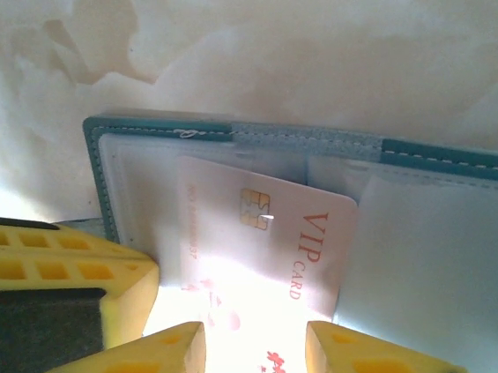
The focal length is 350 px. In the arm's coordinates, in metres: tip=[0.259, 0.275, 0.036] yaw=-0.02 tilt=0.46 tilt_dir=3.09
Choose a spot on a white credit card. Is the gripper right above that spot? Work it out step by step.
White credit card: pixel (266, 240)
Where the gripper would land: (281, 298)
Offset right in the picture ≈ -0.006 m
Offset up in the picture ≈ 0.019 m
Picture right, in the arm's axes = (cos(yaw), sin(yaw)) = (cos(-0.02), sin(-0.02)) = (1.000, -0.020)
Picture up, in the arm's axes = (-sin(yaw), cos(yaw)) = (0.020, 1.000)
Move = offset right · picture right + offset up · picture up = -0.006 · (1.000, -0.020) + 0.019 · (0.020, 1.000) = (-0.006, 0.019) m
New position = tip + move = (0.259, 0.275) + (-0.006, 0.019) = (0.253, 0.294) m
Distance to move = √((-0.006)² + 0.019²) = 0.01992 m
Lined up (within 0.02 m)? 0.01992 < 0.02, so yes
